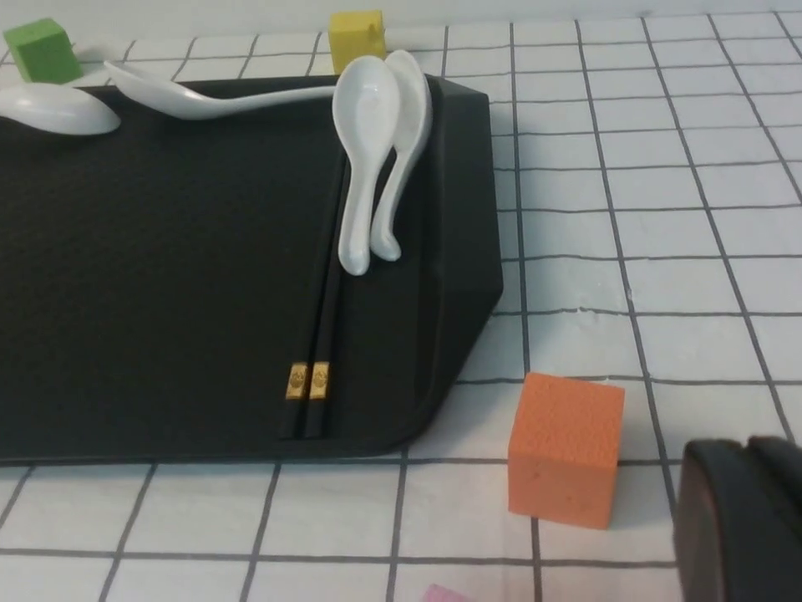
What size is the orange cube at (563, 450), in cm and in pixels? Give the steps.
Actual span ≈ 5.0 cm
Endpoints: (554, 521), (574, 377)
Span in the image = √((574 − 554)² + (521 − 377)²) = 145 px
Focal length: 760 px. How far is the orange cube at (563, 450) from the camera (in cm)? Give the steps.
Distance from the camera = focal length × actual span / span in the image = 760 × 5.0 / 145 = 26.2 cm
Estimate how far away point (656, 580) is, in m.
0.24
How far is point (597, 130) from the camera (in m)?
0.45
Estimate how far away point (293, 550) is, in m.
0.26
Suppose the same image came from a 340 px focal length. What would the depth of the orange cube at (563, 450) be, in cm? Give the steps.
Distance from the camera = focal length × actual span / span in the image = 340 × 5.0 / 145 = 11.7 cm
